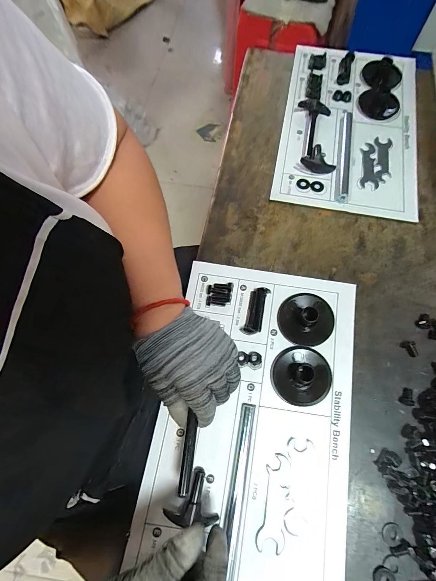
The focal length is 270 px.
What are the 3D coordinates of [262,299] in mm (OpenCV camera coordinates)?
(61, 15, 346)

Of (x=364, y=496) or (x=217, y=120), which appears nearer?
(x=364, y=496)

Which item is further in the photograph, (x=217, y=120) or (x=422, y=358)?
(x=217, y=120)

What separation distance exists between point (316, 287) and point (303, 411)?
0.540 ft

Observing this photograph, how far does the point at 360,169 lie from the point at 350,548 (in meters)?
0.514

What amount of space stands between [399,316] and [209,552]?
0.343 meters

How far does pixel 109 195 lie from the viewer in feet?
0.960

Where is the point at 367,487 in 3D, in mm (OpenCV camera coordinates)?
(169, 223, 252)

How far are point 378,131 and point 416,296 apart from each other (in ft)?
0.960

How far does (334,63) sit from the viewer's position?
1.754 feet

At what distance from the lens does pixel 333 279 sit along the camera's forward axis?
0.358m

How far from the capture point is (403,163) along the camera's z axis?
429mm

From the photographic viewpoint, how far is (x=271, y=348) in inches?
12.92

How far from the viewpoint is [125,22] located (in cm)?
182.4

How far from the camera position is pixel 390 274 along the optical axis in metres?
0.359

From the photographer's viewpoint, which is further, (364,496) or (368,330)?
(368,330)

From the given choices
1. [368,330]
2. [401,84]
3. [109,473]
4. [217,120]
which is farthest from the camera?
[217,120]

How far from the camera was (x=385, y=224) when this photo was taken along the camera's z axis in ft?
1.284

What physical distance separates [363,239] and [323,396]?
24.1 centimetres

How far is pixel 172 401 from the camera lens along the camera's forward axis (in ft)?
0.871

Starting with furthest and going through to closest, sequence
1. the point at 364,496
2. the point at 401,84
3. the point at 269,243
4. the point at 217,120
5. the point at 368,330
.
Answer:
the point at 217,120, the point at 401,84, the point at 269,243, the point at 368,330, the point at 364,496

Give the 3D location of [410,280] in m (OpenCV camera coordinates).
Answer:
(0.275, -0.012, 0.354)

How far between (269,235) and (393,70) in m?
0.392
